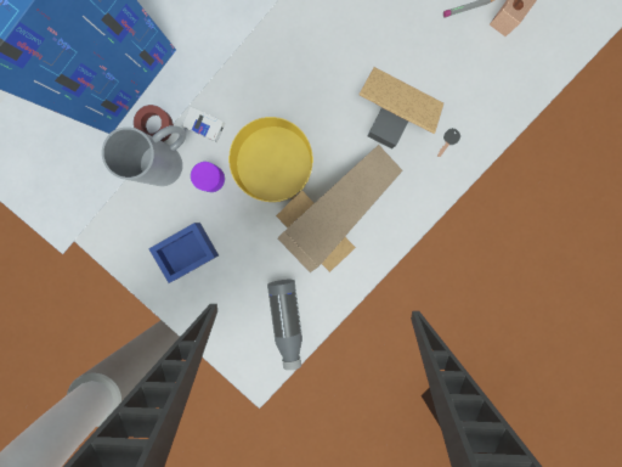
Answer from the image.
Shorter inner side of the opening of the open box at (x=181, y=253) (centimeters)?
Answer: 5
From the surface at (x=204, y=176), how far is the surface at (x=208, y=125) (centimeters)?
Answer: 8
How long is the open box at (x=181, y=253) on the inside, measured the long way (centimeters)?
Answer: 7
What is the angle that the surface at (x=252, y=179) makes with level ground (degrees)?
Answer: 0
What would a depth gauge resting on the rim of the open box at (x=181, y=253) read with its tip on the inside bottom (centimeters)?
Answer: 2
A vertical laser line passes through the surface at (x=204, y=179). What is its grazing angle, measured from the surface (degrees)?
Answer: 90
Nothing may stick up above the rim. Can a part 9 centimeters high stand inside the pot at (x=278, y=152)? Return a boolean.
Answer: False
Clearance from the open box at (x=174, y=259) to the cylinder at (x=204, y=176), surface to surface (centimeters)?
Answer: 5
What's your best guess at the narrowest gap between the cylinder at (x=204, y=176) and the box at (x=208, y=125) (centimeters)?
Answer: 4
